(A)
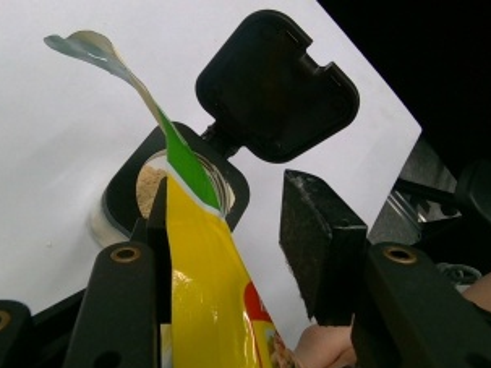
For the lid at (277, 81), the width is 71 millimetres.
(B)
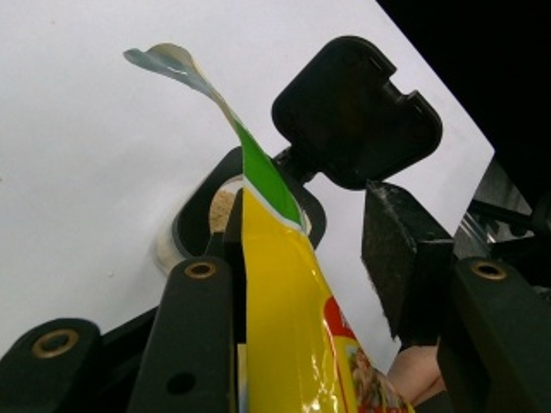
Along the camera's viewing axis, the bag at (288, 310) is 75 millimetres out.
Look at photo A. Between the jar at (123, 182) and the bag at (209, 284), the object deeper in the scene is the jar.
